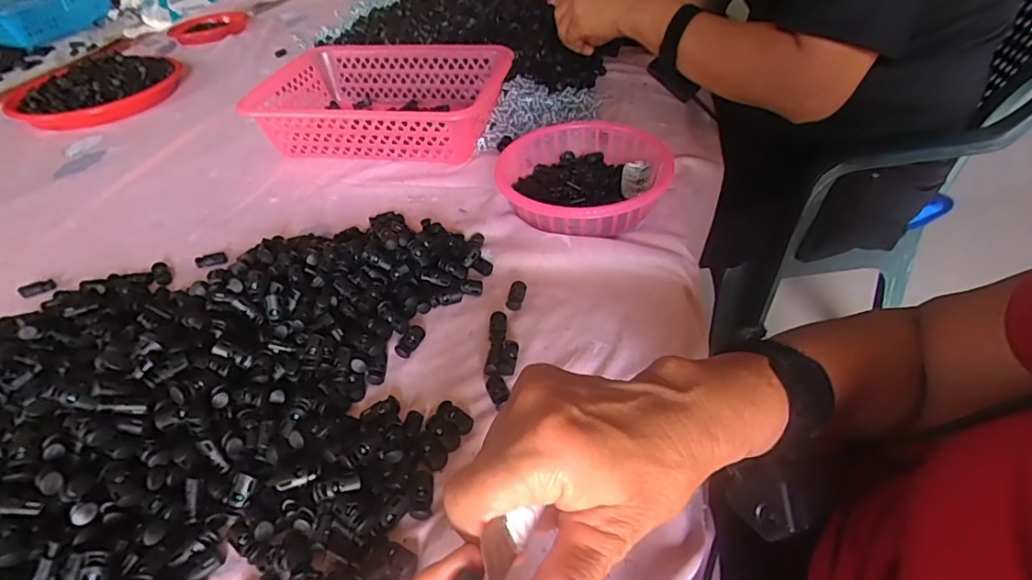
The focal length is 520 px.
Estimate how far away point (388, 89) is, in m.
0.647
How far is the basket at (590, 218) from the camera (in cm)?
53.8
